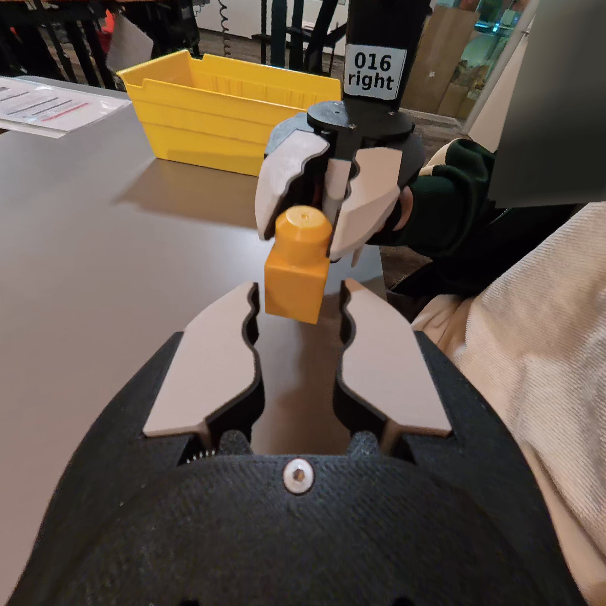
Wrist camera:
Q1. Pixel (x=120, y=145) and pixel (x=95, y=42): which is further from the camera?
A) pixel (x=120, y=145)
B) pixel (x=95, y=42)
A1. B) pixel (x=95, y=42)

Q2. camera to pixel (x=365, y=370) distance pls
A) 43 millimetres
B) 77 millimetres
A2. B) 77 millimetres

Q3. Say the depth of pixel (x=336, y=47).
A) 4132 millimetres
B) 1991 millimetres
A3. A) 4132 millimetres

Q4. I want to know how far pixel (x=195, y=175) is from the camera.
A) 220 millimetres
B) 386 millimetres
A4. B) 386 millimetres

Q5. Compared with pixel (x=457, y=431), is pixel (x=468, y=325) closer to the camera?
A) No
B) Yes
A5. A) No

